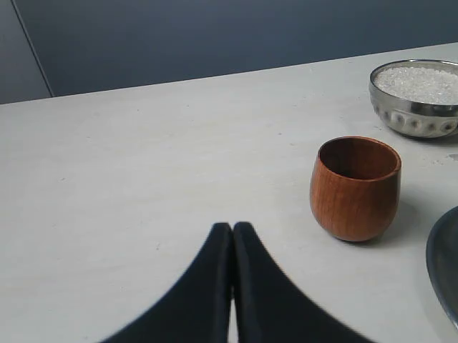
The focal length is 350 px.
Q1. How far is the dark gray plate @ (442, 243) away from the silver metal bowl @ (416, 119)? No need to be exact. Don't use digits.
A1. one hundred sixty-four millimetres

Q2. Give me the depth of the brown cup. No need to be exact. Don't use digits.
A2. two hundred eighty millimetres

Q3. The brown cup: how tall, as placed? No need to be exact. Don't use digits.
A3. seventy-nine millimetres

